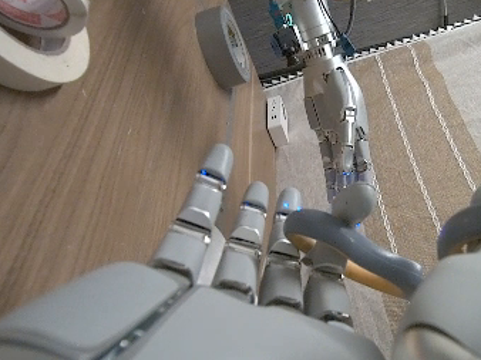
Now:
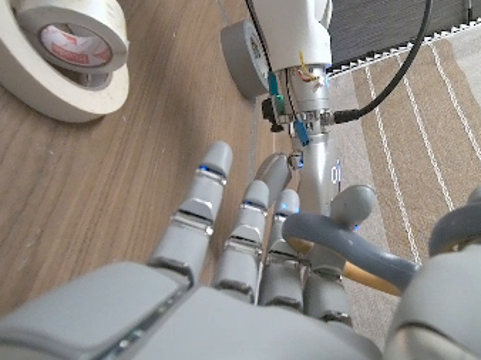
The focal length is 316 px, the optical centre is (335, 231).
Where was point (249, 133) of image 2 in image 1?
[225, 124]
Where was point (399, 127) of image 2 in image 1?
[378, 125]
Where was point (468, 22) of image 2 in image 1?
[445, 26]
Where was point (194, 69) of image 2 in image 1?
[165, 50]
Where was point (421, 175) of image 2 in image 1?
[400, 174]
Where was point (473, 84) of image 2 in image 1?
[450, 86]
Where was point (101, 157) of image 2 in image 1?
[55, 132]
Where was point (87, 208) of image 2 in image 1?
[36, 187]
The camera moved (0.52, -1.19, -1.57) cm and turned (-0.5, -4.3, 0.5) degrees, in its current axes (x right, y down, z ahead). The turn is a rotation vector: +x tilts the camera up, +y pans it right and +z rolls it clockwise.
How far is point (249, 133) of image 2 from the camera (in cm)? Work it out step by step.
Match in image 1: (225, 124)
Lens distortion: small, but non-square pixels can throw off triangulation
Depth ≈ 64.3 cm
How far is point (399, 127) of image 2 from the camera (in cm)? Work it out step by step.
Match in image 1: (378, 125)
Lens distortion: small, but non-square pixels can throw off triangulation
Depth ≈ 90.6 cm
